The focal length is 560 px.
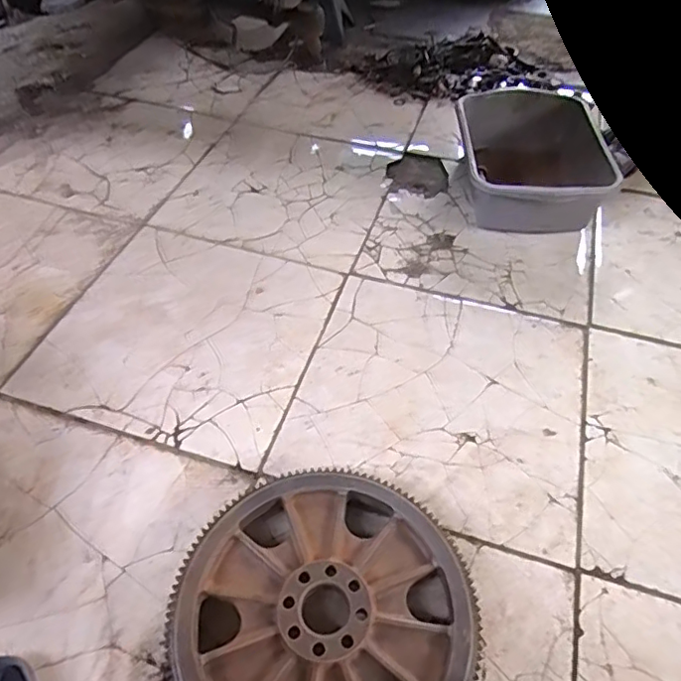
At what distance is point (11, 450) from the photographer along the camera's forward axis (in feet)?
2.479

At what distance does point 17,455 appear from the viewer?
2.460 feet

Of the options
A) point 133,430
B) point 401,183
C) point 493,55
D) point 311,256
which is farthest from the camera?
point 493,55

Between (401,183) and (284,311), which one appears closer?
(284,311)

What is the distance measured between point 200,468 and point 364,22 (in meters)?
1.396

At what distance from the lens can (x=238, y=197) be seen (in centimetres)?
112.3

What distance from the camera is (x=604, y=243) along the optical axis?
40.24 inches

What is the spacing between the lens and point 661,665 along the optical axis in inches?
23.67

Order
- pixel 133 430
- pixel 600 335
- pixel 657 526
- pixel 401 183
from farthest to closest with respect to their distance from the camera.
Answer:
pixel 401 183 → pixel 600 335 → pixel 133 430 → pixel 657 526

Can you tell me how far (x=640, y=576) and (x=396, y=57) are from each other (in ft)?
4.079

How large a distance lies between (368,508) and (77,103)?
3.907ft

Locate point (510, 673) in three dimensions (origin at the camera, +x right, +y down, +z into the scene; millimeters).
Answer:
(180, 352, 596)

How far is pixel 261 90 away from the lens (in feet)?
4.518

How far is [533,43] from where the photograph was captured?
151.8cm

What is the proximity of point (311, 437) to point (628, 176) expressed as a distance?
0.854m

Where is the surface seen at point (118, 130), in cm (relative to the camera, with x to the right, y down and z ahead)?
(-49.1, -46.5, 124.6)

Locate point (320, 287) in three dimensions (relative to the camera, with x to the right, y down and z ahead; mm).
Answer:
(-35, -91, 964)

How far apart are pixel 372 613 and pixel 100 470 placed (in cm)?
39.8

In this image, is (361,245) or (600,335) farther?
(361,245)

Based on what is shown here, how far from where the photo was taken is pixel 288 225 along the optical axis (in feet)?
3.510

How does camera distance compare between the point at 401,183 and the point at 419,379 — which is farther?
the point at 401,183

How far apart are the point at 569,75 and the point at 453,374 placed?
99.8 centimetres

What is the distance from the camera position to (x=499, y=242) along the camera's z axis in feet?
3.393
